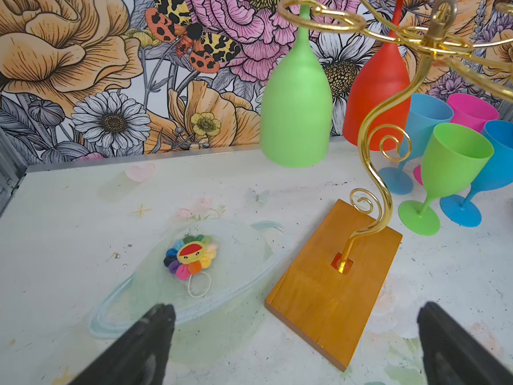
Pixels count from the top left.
fingertip advance needed to reach the flower charm @ (190,257) (meters): 0.232
side shift to align with the flower charm @ (190,257) (meters): left: 0.145
